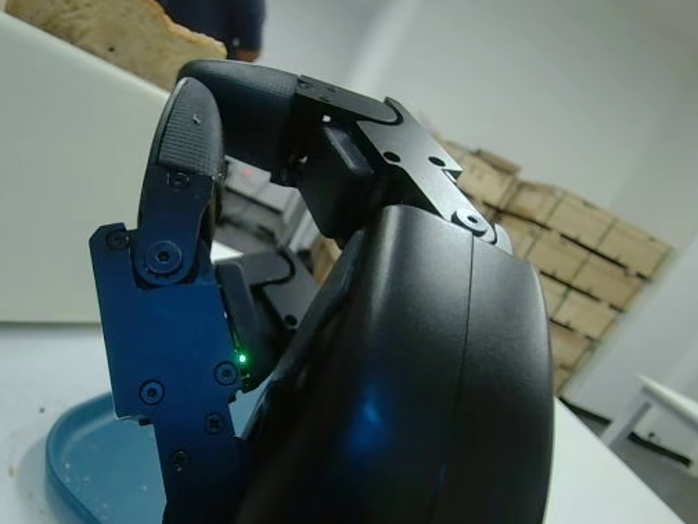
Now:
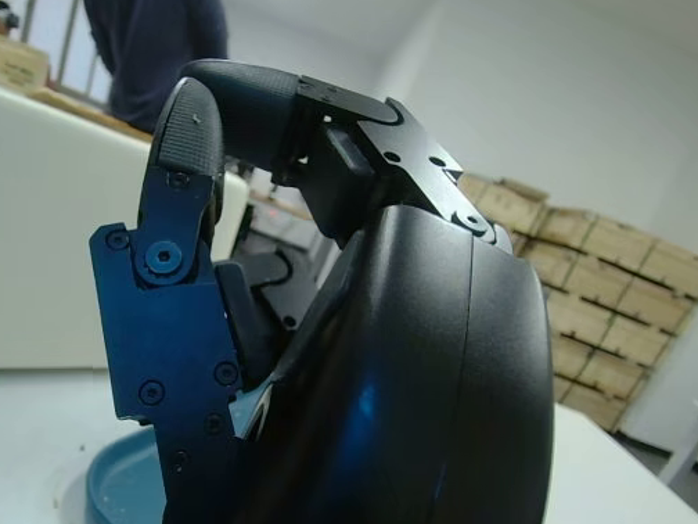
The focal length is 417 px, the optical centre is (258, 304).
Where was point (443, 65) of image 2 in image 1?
[429, 27]
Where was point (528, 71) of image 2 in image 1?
[511, 40]
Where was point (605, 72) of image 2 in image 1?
[586, 48]
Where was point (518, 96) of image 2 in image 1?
[500, 65]
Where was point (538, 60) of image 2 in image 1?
[522, 29]
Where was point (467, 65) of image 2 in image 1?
[452, 29]
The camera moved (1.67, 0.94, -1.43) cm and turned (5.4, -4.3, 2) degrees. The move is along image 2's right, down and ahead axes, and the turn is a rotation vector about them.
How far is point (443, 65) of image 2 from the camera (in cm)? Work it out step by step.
In image 1: (429, 27)
Lens distortion: small
With the camera's turn undone = (429, 27) rotated by (-5.4, 4.3, -2) degrees = (447, 67)
Shift in x = 447 - 443 = 4 px, too small to triangulate
Estimated depth ≈ 242.0 cm
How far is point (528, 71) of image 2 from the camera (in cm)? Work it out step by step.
In image 1: (511, 40)
Lens distortion: small
With the camera's turn undone = (511, 40) rotated by (-5.4, 4.3, -2) degrees = (531, 72)
Shift in x = 531 - 528 = 3 px, too small to triangulate
Estimated depth ≈ 235.7 cm
